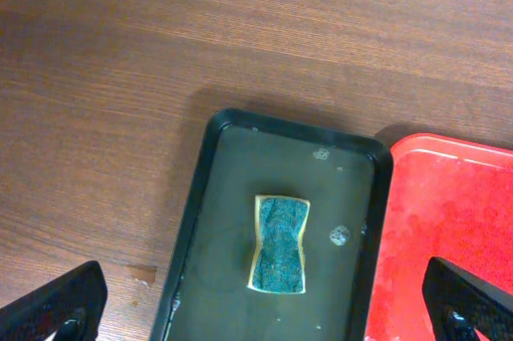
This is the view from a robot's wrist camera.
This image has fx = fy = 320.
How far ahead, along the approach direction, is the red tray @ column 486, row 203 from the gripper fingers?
Around 22.1 cm to go.
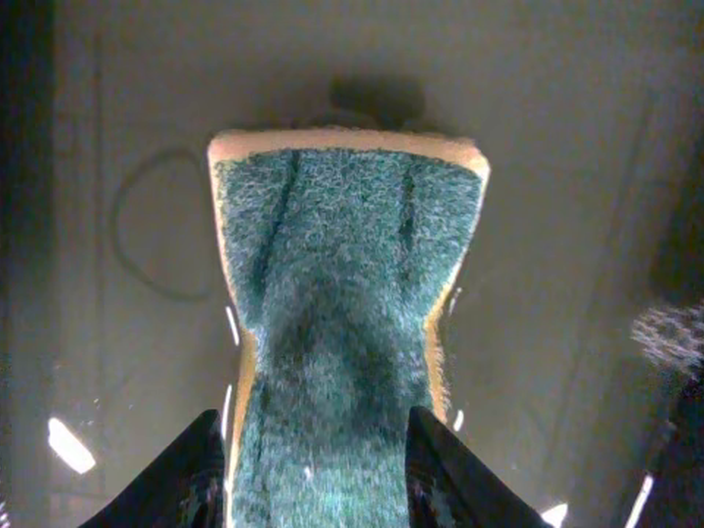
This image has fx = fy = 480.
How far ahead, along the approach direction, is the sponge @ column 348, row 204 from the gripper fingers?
Around 1.7 cm to go.
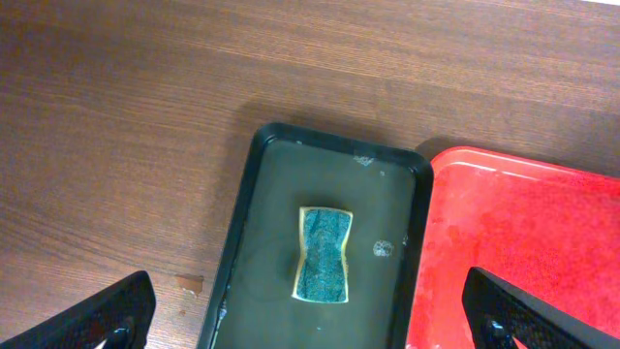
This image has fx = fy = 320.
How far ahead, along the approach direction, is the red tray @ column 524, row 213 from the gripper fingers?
Around 22.2 cm to go.
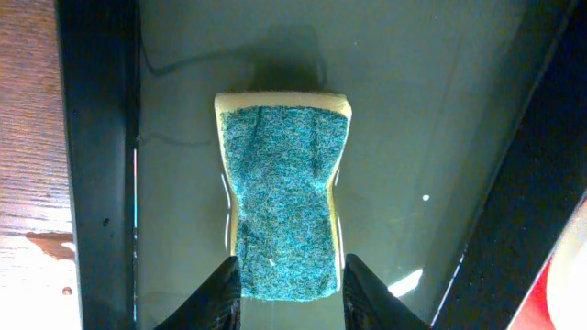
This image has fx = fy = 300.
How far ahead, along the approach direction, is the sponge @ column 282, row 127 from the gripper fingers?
Around 3.7 cm to go.
